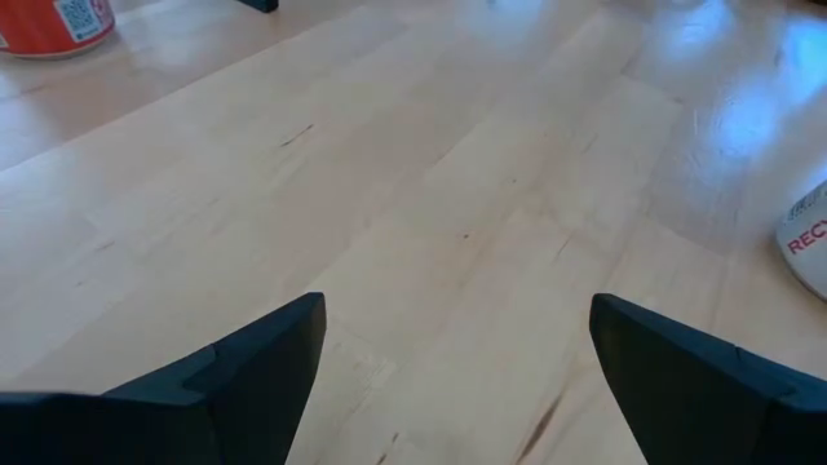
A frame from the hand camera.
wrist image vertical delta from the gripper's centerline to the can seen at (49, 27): up 8.3 cm
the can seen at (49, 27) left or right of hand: left
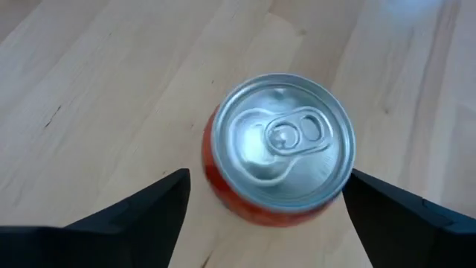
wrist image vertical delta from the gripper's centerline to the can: up 2.0 cm
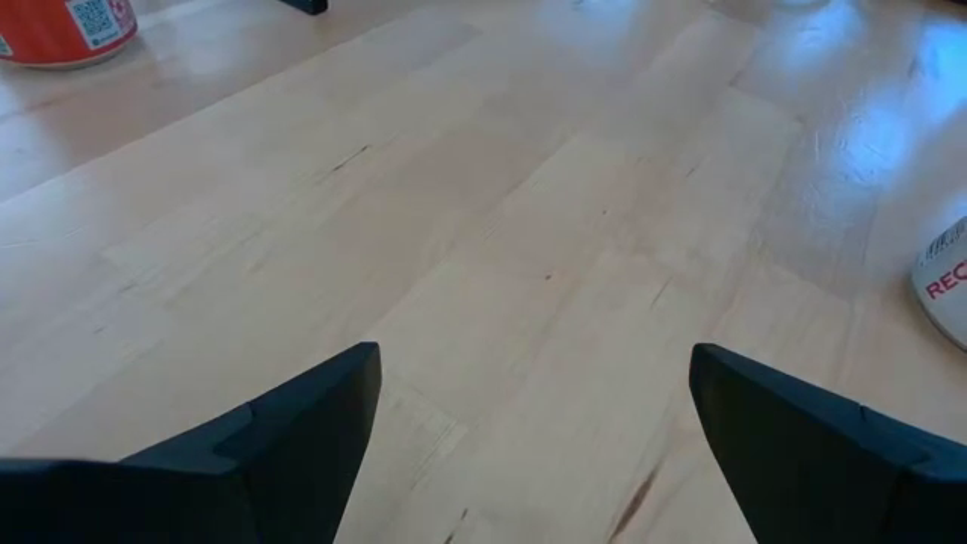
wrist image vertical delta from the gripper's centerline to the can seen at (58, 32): up 8.3 cm
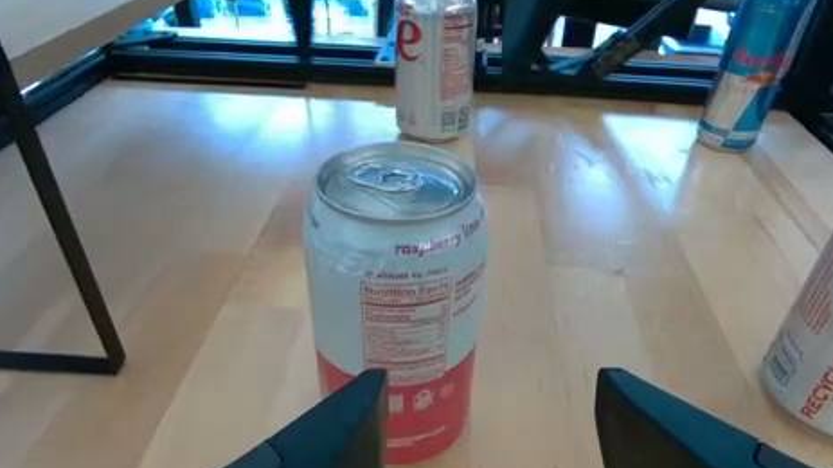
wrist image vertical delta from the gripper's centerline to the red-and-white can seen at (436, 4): up 10.8 cm
